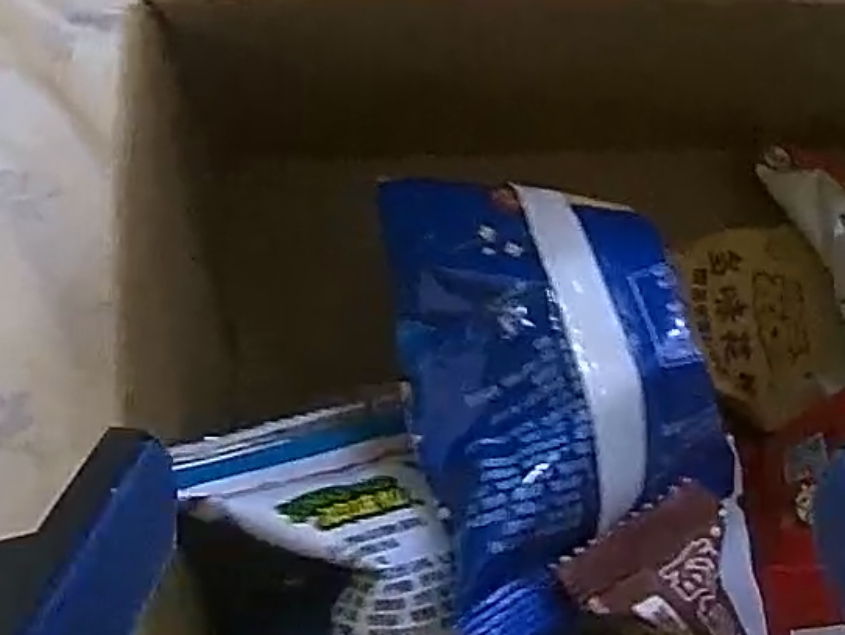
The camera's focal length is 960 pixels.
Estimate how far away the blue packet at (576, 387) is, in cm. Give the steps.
True size ≈ 5.7 cm
Edges: (411, 427), (702, 357)
Apparent size = √((702 − 411)² + (427 − 357)²) = 299 px
Depth = focal length × true size / apparent size = 960 × 5.7 / 299 = 18.3 cm
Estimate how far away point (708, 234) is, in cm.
27.4
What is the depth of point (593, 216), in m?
0.193
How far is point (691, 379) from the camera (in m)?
0.169
